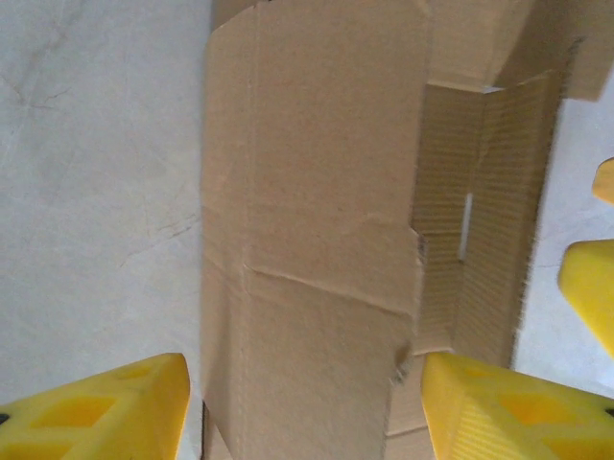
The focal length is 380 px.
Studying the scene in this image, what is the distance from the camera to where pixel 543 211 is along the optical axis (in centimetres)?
24.1

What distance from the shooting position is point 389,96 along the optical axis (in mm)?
83

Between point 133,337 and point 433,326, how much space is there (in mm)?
161

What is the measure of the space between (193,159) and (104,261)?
0.178 ft

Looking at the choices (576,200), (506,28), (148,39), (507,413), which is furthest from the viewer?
(576,200)

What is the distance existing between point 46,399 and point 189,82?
0.398 feet

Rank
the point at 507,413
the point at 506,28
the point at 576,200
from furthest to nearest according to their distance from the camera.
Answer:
the point at 576,200
the point at 506,28
the point at 507,413

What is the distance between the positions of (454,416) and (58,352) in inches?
5.84

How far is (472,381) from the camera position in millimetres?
74

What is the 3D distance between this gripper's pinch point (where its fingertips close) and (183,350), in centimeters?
9.5

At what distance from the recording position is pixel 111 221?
14.8cm

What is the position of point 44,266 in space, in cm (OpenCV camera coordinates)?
(-9.8, 1.4, 14.2)

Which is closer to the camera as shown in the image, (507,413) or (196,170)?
(507,413)

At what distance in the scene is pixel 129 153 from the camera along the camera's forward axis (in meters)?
0.146

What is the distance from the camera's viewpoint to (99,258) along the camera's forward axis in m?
0.149

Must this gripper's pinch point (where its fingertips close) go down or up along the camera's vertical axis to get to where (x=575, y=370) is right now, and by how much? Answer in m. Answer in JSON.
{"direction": "down", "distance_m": 0.072}

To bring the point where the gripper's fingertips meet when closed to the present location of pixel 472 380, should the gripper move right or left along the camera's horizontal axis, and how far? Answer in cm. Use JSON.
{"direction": "right", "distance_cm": 3.3}

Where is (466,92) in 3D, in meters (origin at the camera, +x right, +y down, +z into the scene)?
(0.088, -0.074, 0.198)

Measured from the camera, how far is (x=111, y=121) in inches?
5.59

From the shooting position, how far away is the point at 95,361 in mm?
155

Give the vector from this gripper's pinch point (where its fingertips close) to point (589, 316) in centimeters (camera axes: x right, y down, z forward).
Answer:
(7.2, -1.3, 0.2)

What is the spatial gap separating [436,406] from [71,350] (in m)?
0.140

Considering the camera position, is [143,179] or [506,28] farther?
[506,28]

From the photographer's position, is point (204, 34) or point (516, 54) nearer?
point (204, 34)

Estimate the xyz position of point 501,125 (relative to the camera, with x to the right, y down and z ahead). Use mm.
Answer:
(107, -57, 201)

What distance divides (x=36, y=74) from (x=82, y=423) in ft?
0.396

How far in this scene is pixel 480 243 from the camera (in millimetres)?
213
